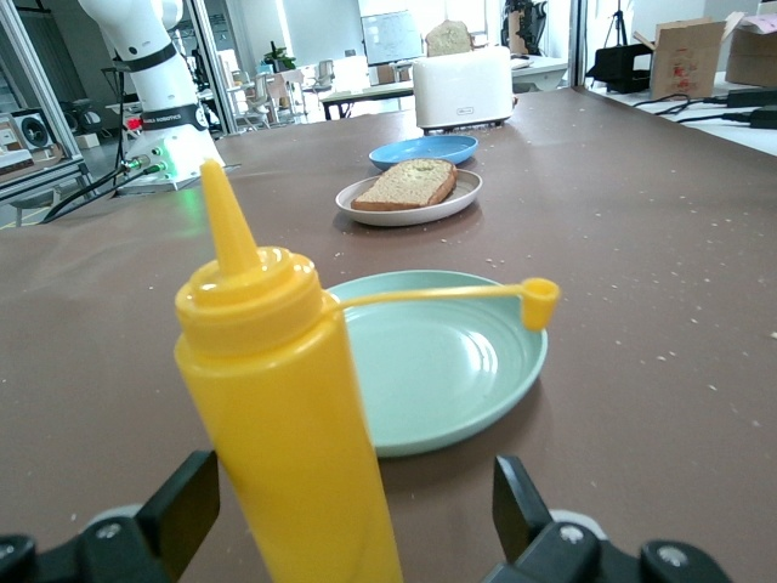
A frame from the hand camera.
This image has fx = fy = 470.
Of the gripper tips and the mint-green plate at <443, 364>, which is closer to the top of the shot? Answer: The mint-green plate at <443, 364>.
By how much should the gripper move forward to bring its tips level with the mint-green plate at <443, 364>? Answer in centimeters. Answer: 15.3 cm.
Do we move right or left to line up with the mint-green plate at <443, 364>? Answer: Right.
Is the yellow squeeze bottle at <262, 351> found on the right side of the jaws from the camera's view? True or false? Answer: False.
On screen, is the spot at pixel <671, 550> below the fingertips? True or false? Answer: True.
